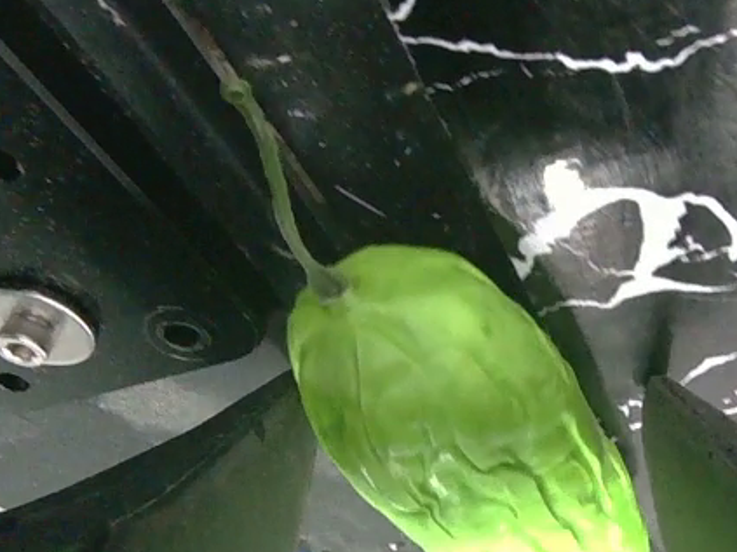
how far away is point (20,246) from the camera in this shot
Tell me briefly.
Somewhere near 5.3 in.
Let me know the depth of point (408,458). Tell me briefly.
Somewhere near 4.5 in.
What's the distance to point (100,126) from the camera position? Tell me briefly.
About 4.7 in from the camera.
